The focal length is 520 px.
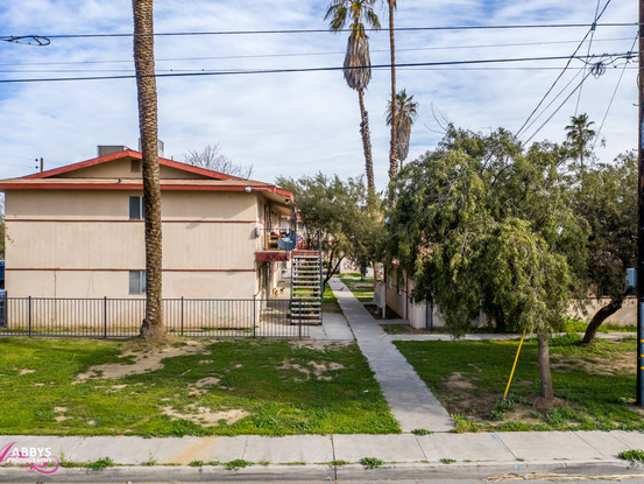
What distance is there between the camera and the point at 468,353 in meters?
14.3

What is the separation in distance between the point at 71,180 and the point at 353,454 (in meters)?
14.9

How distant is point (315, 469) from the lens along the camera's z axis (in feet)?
23.2

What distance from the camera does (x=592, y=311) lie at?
19275 mm

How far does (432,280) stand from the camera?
981 centimetres

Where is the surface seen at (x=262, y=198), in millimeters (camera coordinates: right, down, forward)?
(-2414, -1754, 21067)

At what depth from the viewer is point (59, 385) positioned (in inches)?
424

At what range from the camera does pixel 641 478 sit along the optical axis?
279 inches

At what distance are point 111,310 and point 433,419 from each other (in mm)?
12925

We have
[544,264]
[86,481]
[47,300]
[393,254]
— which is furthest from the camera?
[47,300]

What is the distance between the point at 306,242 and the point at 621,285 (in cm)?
1736

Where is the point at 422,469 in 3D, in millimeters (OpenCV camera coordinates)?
(1389, 3147, 7136)

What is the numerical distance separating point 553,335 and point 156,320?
12412 millimetres

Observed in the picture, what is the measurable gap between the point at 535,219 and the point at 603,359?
6424 millimetres

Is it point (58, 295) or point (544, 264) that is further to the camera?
point (58, 295)

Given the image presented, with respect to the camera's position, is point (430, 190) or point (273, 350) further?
point (273, 350)

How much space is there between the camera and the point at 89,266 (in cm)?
1821

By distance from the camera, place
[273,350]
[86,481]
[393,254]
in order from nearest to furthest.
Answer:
[86,481], [393,254], [273,350]

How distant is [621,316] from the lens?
750 inches

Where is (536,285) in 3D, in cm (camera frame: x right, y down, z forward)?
(358, 72, 858)

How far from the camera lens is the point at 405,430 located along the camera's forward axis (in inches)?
333

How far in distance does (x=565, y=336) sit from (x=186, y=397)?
1223 cm
